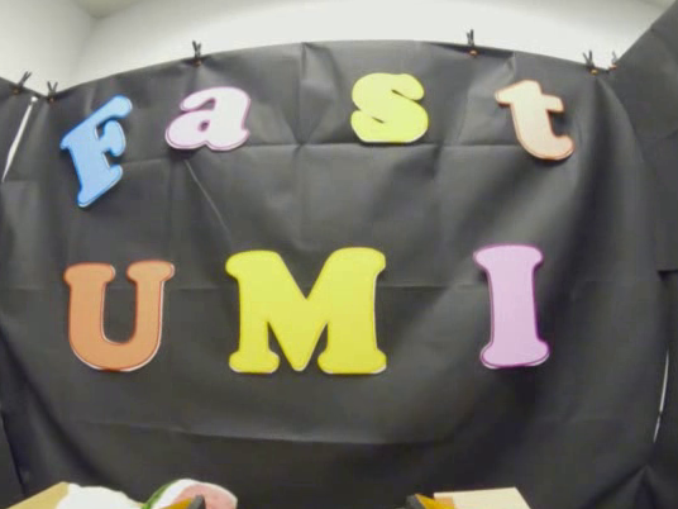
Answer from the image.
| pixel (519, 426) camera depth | 783 millimeters |
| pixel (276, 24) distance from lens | 1087 millimeters |
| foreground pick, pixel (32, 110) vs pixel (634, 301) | Pixel (634, 301) |
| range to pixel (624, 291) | 818 millimeters |
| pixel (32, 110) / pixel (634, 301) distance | 1985 millimeters |
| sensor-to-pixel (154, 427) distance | 812 millimeters |
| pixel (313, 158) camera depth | 941 millimeters |
